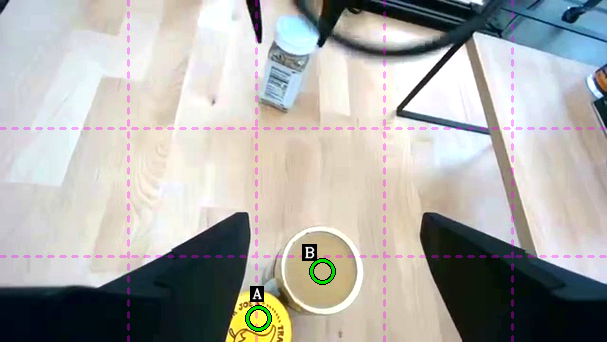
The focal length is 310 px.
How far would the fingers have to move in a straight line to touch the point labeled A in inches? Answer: The point labeled A is 4.3 inches away.
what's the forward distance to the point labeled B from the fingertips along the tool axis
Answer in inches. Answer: It's 3.1 inches.
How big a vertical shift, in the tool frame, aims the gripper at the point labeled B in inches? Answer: Roughly 3.2 inches down.
